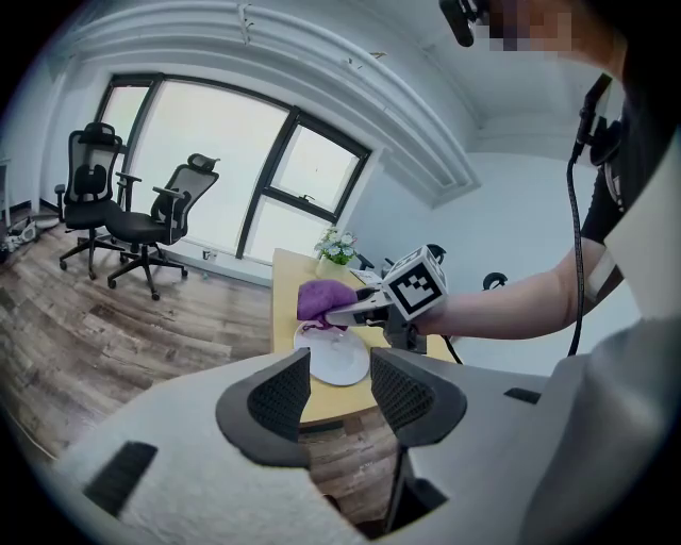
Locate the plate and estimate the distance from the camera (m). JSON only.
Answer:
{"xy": [338, 360], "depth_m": 0.269}

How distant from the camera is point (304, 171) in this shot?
5.084ft

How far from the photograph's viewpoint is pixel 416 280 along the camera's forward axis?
0.190 m

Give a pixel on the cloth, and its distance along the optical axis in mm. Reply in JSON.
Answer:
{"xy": [322, 298], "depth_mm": 265}

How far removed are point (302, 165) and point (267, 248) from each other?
1.005 meters

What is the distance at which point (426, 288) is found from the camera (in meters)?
0.188

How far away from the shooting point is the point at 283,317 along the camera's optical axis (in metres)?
0.320

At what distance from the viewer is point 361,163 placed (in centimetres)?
162.8

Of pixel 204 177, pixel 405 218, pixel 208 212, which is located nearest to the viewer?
pixel 204 177

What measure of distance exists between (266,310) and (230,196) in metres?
1.224

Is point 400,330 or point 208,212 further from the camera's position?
point 208,212

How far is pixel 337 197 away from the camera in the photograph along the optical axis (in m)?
1.781

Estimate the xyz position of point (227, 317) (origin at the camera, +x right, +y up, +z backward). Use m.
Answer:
(-0.849, -0.356, -1.036)

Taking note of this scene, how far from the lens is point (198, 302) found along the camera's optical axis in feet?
3.252

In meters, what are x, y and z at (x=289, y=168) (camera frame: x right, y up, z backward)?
(-0.533, 1.065, -1.487)

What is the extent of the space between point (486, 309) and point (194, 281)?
1782 millimetres

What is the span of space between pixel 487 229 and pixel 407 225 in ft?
3.004

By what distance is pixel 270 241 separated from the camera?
175.8 cm

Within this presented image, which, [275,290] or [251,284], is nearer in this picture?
[275,290]
